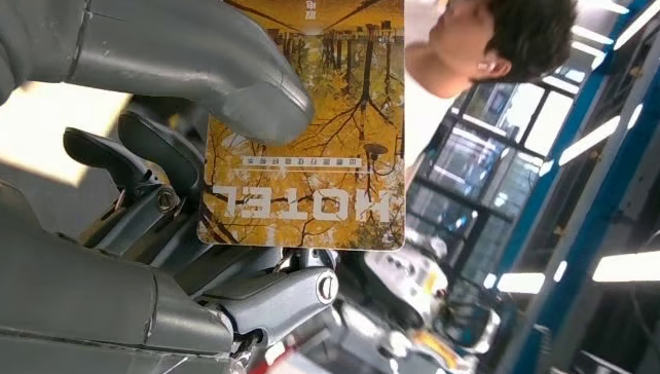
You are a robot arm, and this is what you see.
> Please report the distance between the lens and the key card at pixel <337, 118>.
~12.5 cm
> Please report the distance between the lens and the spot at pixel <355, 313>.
~191.9 cm
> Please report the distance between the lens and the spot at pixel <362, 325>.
~189.6 cm
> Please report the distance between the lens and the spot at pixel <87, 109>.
~53.9 cm
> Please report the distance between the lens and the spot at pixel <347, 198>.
~12.3 cm
